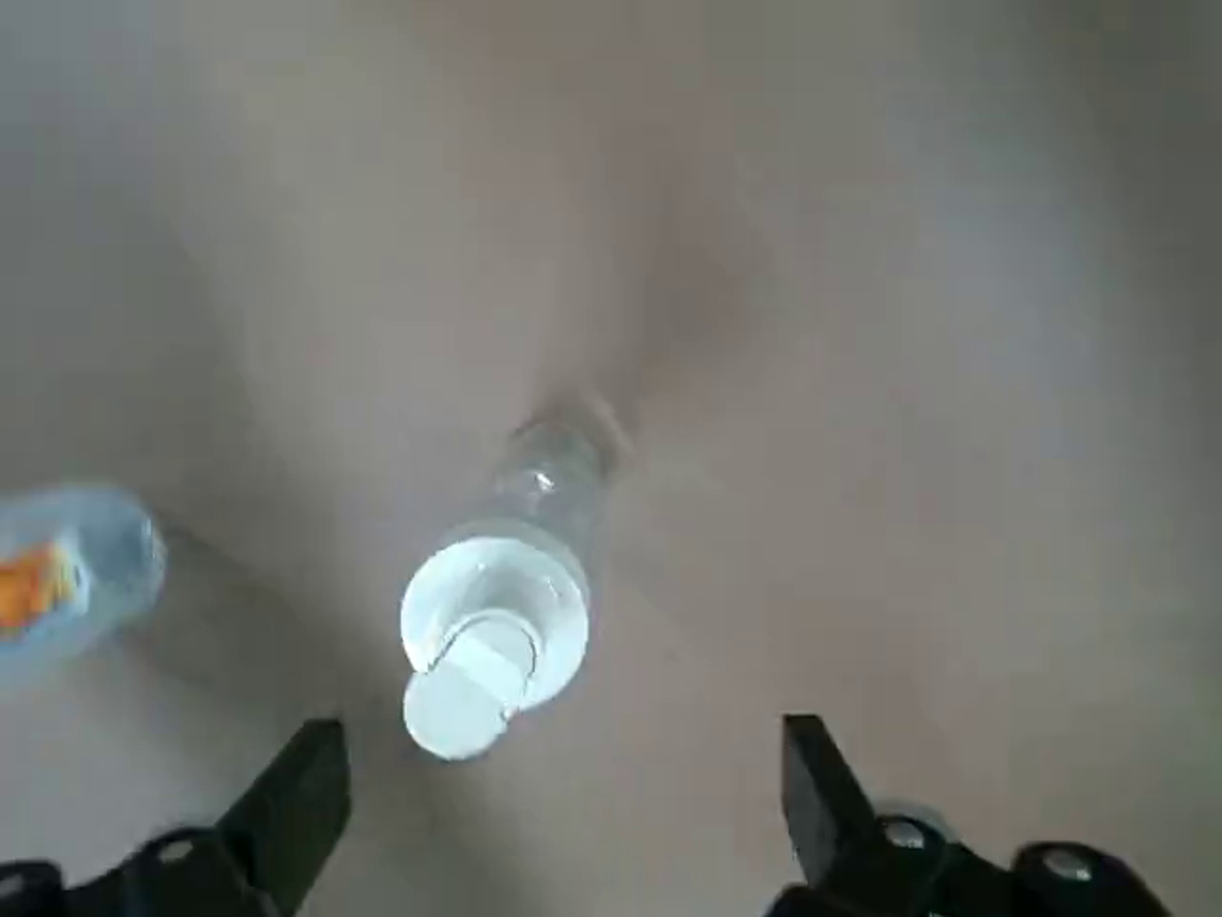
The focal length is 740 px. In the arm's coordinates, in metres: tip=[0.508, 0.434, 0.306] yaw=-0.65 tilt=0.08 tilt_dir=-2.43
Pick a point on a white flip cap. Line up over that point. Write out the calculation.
White flip cap: at (461, 705)
Where the gripper would land: (609, 454)
Error right in the image ~ -0.035 m
Error up in the image ~ -0.022 m
Image right, in the arm's axes = (cos(yaw), sin(yaw)) = (cos(-0.65), sin(-0.65)) = (0.796, -0.605)
Image up, in the arm's axes = (-sin(yaw), cos(yaw)) = (0.605, 0.796)
Move = error right * image right + error up * image up = -0.035 * (0.796, -0.605) + (-0.022) * (0.605, 0.796) = (-0.041, 0.004) m
Target = tip + move = (0.508, 0.434) + (-0.041, 0.004) = (0.467, 0.438) m
Length of the move = sqrt((-0.041)**2 + 0.004**2) = 0.041 m
Lined up before the move (within 0.02 m)? 0.041 >= 0.02, so no
